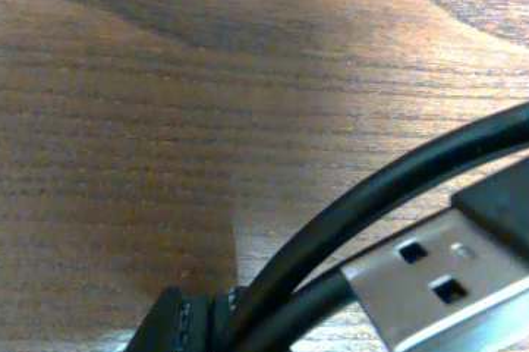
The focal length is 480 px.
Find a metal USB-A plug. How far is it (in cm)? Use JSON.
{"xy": [457, 298], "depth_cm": 5.8}
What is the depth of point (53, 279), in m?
0.095
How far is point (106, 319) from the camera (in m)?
0.098
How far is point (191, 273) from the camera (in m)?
0.100
